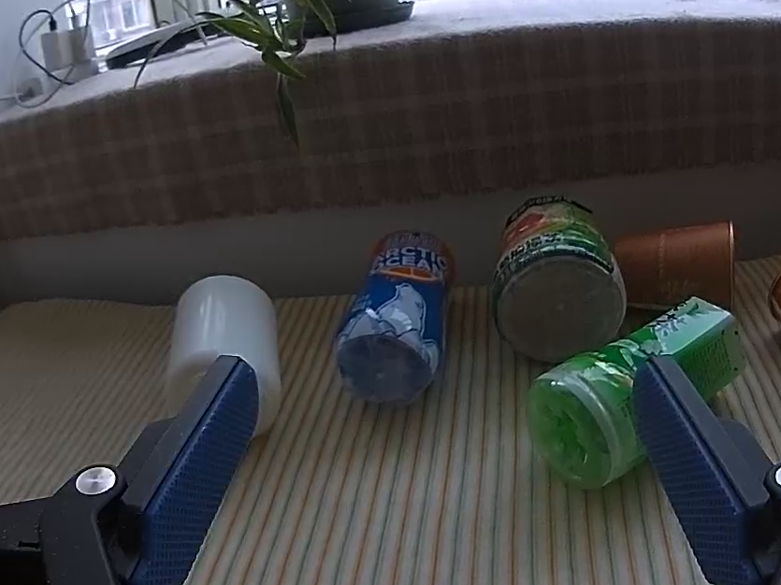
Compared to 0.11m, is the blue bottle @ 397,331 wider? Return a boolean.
false
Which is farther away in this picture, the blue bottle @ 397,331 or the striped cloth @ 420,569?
The blue bottle is farther.
